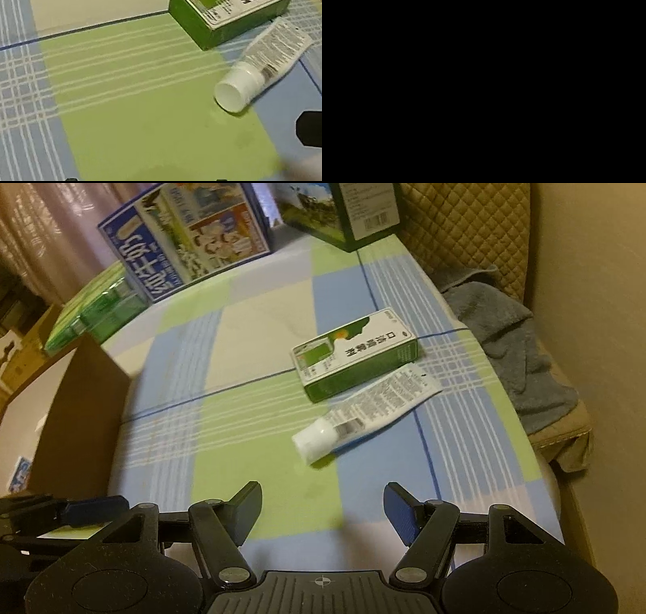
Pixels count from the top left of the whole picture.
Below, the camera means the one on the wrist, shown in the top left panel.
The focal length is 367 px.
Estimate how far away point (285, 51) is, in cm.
32.5
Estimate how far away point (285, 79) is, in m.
0.316
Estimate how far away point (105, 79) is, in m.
0.292
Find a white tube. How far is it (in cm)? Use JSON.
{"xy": [262, 65], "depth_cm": 29.5}
